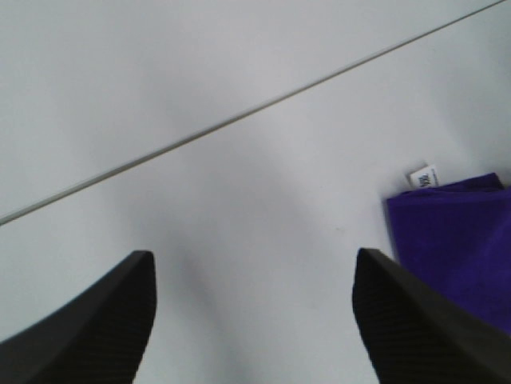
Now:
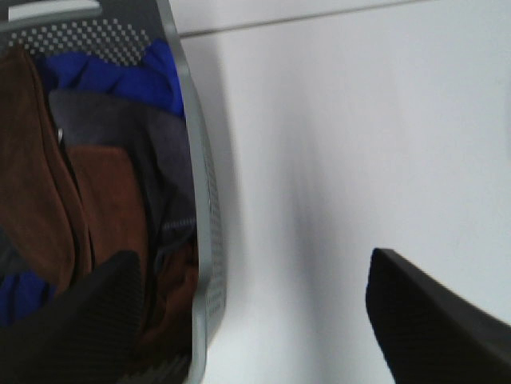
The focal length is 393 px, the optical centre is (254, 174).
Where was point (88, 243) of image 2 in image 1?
out of view
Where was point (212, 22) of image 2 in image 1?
out of view
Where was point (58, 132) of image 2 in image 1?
out of view
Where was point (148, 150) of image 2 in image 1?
out of view
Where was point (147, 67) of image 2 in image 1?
out of view
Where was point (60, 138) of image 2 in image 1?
out of view
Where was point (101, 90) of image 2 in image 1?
out of view
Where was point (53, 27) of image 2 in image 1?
out of view
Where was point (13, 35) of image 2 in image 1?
out of view
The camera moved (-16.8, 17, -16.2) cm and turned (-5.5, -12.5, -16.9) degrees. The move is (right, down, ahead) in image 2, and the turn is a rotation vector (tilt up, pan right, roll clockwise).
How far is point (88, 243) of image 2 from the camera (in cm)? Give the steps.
Match in image 1: out of view, so can't triangulate
Depth ≈ 36.8 cm
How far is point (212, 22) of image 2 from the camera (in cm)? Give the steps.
Match in image 1: out of view, so can't triangulate
Depth ≈ 52.8 cm
